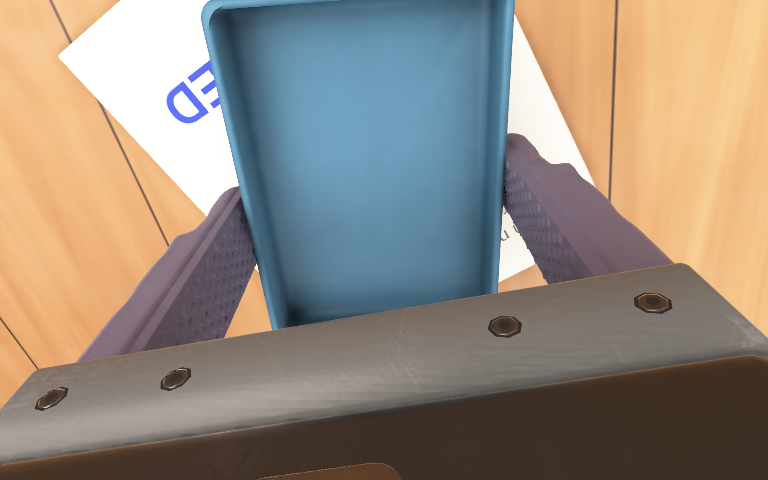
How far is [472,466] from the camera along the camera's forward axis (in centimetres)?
5.0

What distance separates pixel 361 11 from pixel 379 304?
0.116m

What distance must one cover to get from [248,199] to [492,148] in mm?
85

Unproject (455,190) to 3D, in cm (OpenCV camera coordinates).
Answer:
(2.7, -1.9, 18.2)

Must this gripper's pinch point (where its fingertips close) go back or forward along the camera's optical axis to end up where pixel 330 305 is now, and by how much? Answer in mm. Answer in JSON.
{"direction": "forward", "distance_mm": 23}

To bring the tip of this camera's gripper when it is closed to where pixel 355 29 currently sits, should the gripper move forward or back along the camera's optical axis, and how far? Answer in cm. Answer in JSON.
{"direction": "back", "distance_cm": 3.0}

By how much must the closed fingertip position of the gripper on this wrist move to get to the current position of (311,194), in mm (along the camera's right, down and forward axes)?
(-24, 2, -2)

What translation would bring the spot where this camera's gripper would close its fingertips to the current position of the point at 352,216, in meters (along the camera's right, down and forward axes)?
(-0.009, 0.010, 0.002)

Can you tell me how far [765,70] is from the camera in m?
0.220

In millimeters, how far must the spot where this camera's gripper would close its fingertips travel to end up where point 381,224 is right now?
14

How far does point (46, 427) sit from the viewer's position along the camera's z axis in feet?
0.227

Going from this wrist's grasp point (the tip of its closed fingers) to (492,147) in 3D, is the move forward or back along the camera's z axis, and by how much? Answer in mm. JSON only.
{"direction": "back", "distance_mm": 22}

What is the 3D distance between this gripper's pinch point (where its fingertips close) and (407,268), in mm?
37

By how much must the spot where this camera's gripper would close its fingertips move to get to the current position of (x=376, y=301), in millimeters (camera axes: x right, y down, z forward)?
(0, 46, 22)

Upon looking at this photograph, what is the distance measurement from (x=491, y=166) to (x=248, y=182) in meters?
0.084

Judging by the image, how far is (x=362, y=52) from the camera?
158 millimetres

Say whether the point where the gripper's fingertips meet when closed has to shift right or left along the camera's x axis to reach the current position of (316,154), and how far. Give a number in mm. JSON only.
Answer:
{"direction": "left", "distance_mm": 21}

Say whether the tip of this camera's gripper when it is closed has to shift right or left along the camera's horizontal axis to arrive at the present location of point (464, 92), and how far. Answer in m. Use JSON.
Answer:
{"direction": "right", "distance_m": 0.032}

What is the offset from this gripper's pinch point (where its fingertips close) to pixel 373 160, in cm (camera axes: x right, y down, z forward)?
(0.0, -1.0, -0.9)

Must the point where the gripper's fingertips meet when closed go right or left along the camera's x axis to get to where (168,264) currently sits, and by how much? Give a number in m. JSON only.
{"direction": "left", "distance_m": 0.057}
